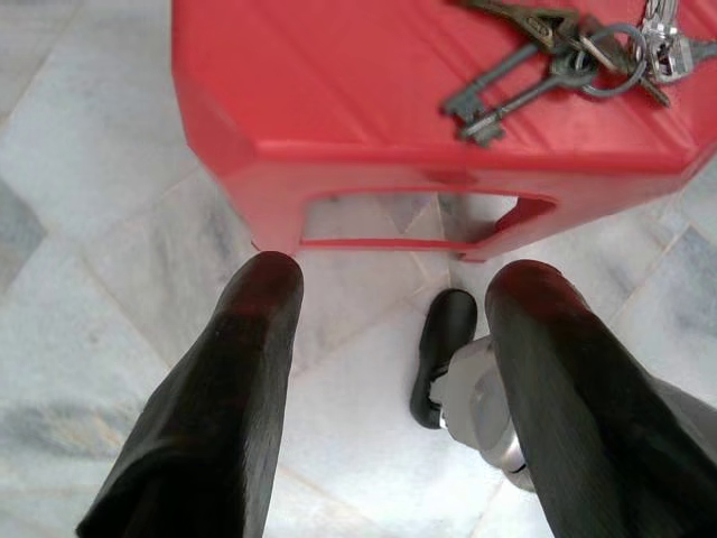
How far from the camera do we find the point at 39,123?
61.7 cm

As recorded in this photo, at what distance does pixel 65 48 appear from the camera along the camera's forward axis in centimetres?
61.8

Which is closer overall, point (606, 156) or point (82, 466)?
point (606, 156)

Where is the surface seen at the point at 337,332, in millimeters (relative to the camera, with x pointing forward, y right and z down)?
(634, -31, 92)

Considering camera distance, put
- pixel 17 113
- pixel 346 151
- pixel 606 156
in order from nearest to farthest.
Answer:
pixel 346 151
pixel 606 156
pixel 17 113

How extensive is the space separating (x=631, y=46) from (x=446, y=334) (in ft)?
1.535

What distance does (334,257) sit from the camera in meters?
0.632

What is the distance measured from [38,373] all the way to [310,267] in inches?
15.71

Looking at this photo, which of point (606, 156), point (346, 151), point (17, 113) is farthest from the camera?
point (17, 113)

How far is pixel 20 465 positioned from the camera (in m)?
0.622

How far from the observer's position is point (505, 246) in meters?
0.505

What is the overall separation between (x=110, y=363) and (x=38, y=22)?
0.472 meters

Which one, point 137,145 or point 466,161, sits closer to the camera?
point 466,161

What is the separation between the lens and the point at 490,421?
381 millimetres

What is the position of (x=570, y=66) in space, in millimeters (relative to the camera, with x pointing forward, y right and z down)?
(194, 91, -85)

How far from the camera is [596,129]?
0.203 m

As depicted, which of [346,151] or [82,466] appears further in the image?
[82,466]

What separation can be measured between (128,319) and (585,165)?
0.605 metres

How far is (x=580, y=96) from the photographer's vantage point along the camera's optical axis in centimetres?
20.0

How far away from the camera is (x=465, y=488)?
0.646 metres

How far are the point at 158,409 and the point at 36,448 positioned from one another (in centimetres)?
73.9

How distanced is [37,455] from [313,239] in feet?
1.578

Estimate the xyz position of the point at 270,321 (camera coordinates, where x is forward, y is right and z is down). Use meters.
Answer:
(0.075, -0.015, 0.009)
